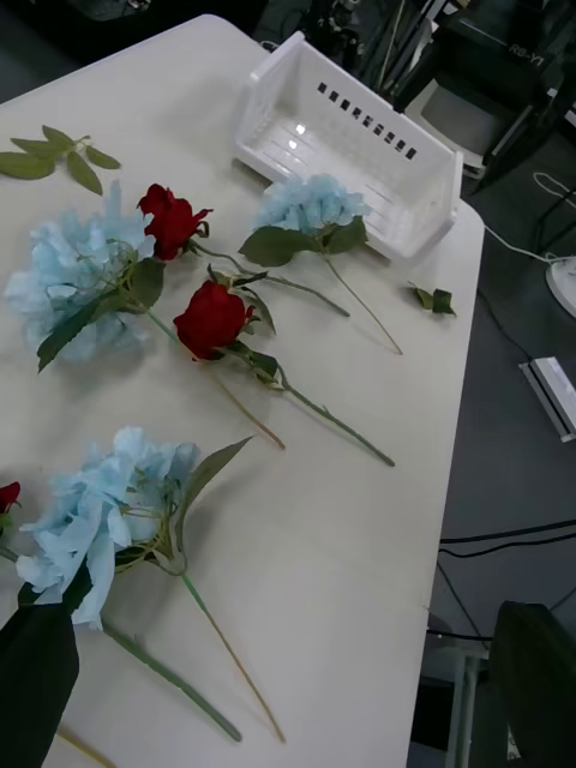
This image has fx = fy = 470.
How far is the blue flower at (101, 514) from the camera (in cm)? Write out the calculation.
Actual size ~ 7.7 cm
Edge pixels: (52, 482), (143, 542)
Apparent size = sqrt((143 - 52)**2 + (542 - 482)**2) = 109 px
Depth = focal length * actual size / apparent size = 470 * 7.7 / 109 = 33.2 cm
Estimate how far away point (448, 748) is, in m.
0.615
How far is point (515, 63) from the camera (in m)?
0.386
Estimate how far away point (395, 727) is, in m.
0.427
